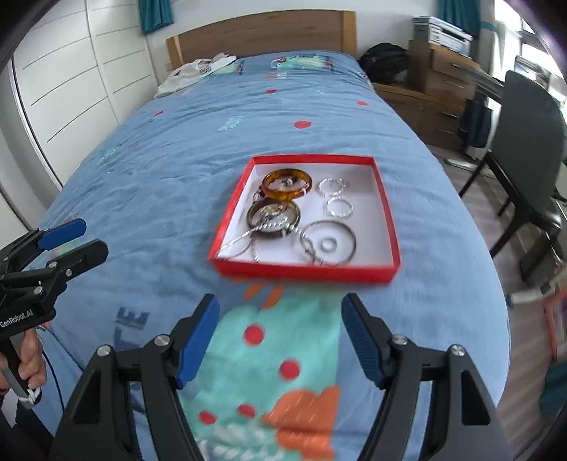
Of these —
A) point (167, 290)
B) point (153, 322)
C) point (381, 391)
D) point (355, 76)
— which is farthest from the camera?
point (355, 76)

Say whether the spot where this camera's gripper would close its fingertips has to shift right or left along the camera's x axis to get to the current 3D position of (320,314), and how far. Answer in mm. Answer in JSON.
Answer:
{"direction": "right", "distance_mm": 39}

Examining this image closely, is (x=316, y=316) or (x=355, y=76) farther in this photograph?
(x=355, y=76)

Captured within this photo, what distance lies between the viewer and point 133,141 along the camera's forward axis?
0.605 metres

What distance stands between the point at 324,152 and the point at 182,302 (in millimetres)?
347

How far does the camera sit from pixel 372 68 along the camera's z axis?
1064mm

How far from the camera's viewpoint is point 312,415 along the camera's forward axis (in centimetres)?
15.2

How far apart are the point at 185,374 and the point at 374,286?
0.674 feet

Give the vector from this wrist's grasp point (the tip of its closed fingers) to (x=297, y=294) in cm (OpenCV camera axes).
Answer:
(1.7, 2.2, 9.5)

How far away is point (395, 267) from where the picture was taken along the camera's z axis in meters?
0.193

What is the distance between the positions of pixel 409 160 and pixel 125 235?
1.845ft

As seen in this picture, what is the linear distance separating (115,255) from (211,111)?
1.918 feet

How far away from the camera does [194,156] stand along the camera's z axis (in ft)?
1.435

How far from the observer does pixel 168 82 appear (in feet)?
3.759

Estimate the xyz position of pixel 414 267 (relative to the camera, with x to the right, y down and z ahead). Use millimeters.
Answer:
(163, 35, 226)

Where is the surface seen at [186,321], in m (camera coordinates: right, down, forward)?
(-0.042, 0.037, 0.087)

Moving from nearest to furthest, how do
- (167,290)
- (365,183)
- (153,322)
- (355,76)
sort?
(153,322) → (167,290) → (365,183) → (355,76)

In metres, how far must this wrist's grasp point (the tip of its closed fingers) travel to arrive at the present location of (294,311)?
0.095

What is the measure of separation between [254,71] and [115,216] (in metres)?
1.208

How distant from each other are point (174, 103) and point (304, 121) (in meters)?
0.769

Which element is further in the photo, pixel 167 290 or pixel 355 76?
pixel 355 76

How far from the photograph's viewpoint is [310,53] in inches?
40.15

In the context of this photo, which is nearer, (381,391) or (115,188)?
(381,391)

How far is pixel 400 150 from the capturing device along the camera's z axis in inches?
15.53

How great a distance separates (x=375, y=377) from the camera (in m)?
0.062

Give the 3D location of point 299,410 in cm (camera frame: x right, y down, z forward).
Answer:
(1.8, 16.0, 15.6)

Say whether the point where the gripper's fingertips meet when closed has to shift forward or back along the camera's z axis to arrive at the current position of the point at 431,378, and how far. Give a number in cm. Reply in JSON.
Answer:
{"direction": "back", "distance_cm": 7.3}
